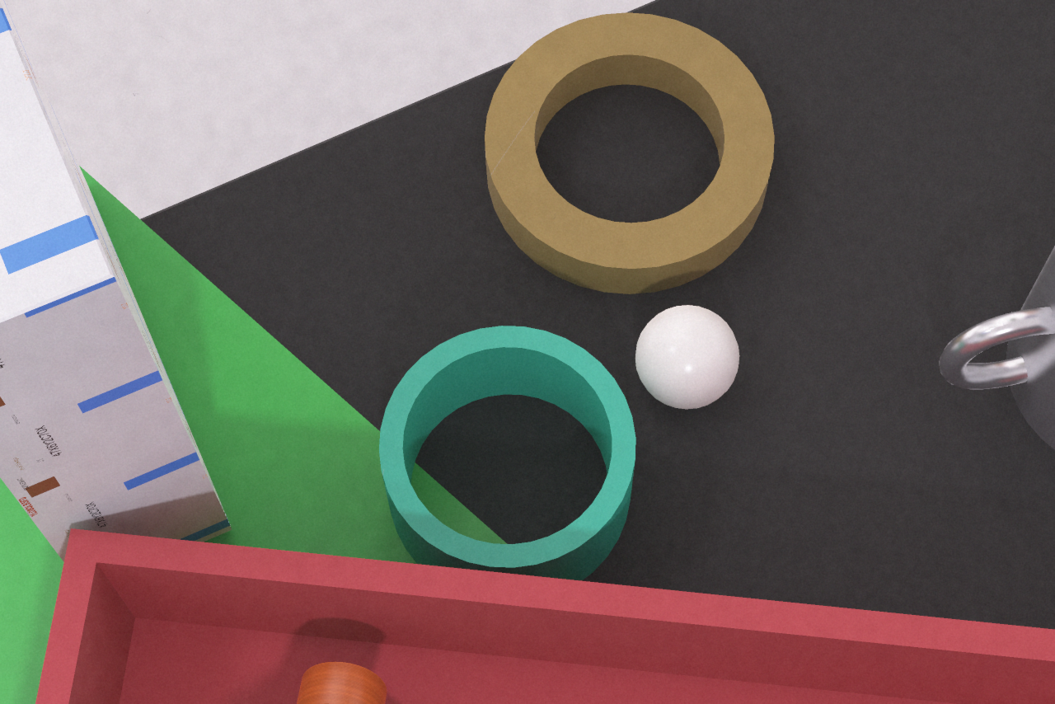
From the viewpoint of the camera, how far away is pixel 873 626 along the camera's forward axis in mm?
687

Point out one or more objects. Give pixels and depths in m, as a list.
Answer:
- mug (1022,355): 0.779 m

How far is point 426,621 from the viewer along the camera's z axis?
0.724m

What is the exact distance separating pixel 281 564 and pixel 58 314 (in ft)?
0.518

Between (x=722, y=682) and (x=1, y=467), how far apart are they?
275 mm

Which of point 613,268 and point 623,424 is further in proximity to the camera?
point 613,268

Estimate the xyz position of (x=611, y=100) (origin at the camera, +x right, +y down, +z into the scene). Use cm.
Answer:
(3.5, -10.4, 85.1)

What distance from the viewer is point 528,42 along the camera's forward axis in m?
1.596

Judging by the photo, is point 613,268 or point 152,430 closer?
point 152,430

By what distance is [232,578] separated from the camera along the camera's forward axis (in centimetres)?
69.8

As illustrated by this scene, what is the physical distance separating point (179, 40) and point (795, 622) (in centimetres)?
103.6

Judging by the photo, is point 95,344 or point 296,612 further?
point 296,612

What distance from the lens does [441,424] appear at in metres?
0.797

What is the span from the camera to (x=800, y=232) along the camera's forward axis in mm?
827

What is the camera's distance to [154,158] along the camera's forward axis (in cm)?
155.9

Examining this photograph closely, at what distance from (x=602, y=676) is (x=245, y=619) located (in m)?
0.133

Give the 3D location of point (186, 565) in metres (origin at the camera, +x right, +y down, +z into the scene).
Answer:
(-0.116, 0.073, 0.697)

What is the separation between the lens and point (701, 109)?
84.1 cm
